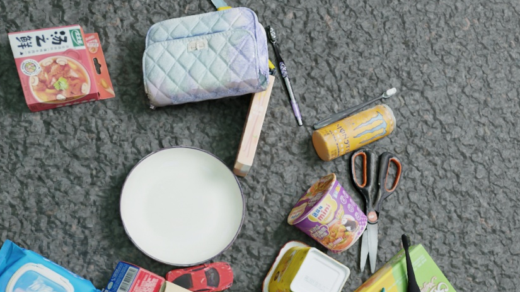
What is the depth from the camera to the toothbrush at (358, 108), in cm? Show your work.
Opposite edges: (312, 128), (397, 89)
Real span across the line of sight ≈ 17.0 cm
Span in pixels = √((397 - 312)² + (128 - 89)²) = 94 px
Focal length ≈ 580 px
Distance from the camera = focal length × real span / span in pixels = 580 × 17.0 / 94 = 104.9 cm
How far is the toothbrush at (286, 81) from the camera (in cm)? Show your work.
Opposite edges: (268, 26), (300, 126)
Real span across the line of sight ≈ 18.6 cm
Span in pixels = √((300 - 268)² + (126 - 26)²) = 105 px
Distance from the camera = focal length × real span / span in pixels = 580 × 18.6 / 105 = 102.7 cm
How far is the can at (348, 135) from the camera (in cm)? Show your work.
Opposite edges: (314, 148), (394, 114)
Real span across the line of sight ≈ 15.3 cm
Span in pixels = √((394 - 314)² + (148 - 114)²) = 87 px
Distance from the camera = focal length × real span / span in pixels = 580 × 15.3 / 87 = 102.0 cm
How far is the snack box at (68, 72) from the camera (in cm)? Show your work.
Opposite edges: (18, 75), (105, 59)
Real span across the line of sight ≈ 13.6 cm
Span in pixels = √((105 - 18)² + (75 - 59)²) = 88 px
Distance from the camera = focal length × real span / span in pixels = 580 × 13.6 / 88 = 89.6 cm
